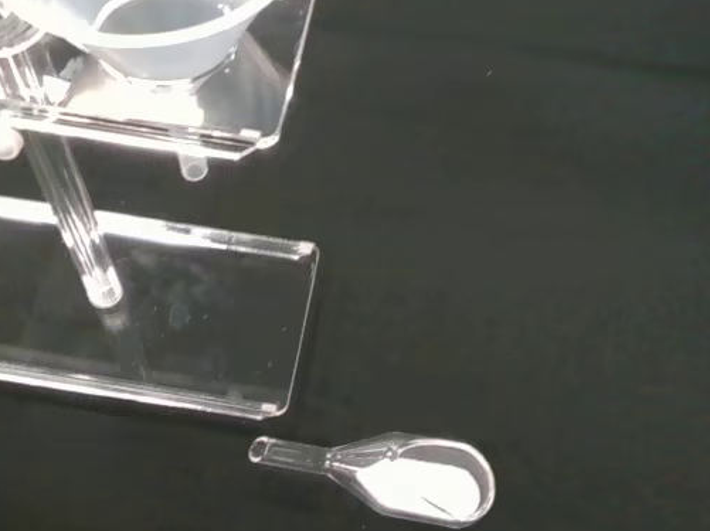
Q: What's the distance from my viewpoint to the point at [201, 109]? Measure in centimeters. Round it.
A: 25
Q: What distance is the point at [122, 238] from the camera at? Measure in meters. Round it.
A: 0.45
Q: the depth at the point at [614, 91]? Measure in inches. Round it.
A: 20
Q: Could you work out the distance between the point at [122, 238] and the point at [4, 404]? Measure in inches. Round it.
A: 4
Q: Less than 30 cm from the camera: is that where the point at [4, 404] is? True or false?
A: False
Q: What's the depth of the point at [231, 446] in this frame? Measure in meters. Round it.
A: 0.39
